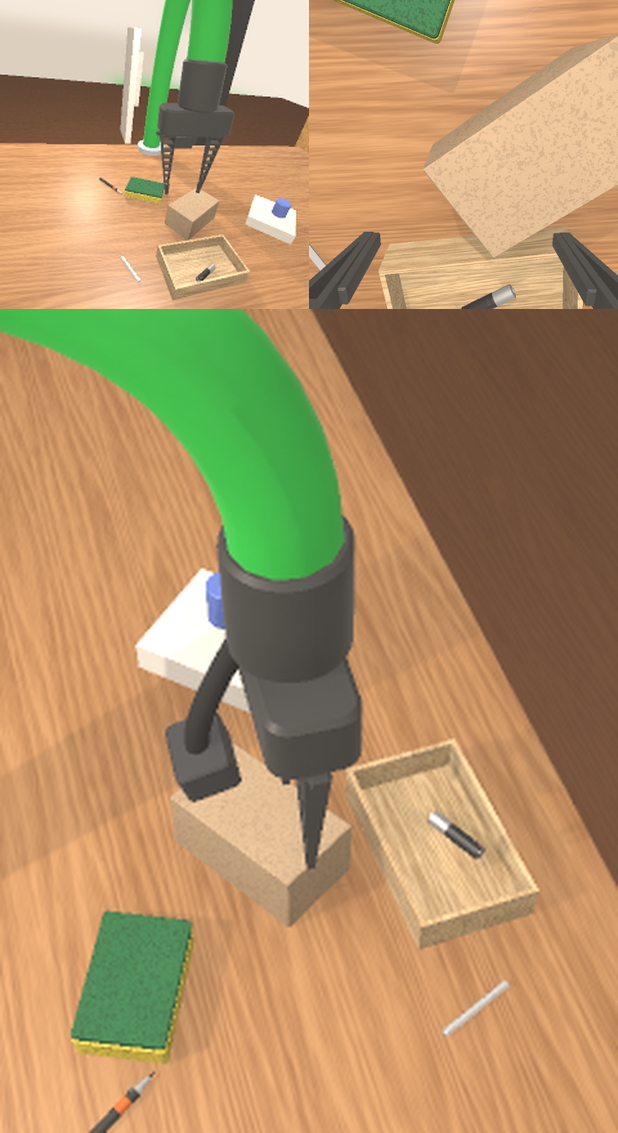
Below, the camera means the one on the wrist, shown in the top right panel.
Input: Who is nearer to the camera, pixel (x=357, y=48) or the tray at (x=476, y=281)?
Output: Going with pixel (x=357, y=48).
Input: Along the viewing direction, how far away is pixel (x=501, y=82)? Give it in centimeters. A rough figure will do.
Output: That's 15 centimeters.
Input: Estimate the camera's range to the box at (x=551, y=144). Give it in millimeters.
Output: Around 112 millimeters.
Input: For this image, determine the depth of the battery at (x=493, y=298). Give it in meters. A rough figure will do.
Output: I'd say 0.19 meters.
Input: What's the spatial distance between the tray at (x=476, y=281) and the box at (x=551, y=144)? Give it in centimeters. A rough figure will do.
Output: I get 14 centimeters.
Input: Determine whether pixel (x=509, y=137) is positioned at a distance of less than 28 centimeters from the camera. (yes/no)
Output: Yes.
